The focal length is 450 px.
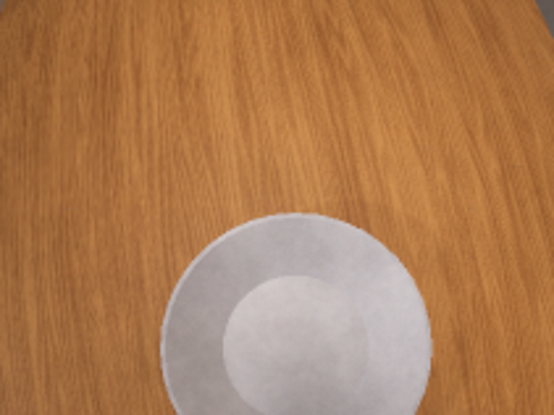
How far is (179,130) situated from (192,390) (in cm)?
18.3

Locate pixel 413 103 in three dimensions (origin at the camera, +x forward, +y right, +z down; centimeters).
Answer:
(33.2, 10.3, -8.2)

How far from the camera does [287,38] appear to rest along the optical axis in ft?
1.146

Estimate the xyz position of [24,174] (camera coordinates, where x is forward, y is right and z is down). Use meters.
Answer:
(0.321, -0.197, -0.033)

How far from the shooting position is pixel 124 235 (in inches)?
12.01

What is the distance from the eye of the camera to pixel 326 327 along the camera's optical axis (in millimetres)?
282

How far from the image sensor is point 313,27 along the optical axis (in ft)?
1.156

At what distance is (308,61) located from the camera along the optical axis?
34.2cm

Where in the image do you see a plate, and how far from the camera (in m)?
(295, 348), 0.278 m

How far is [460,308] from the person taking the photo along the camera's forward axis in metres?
0.288

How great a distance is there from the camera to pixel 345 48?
1.136 ft

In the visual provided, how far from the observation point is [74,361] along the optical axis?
11.04 inches
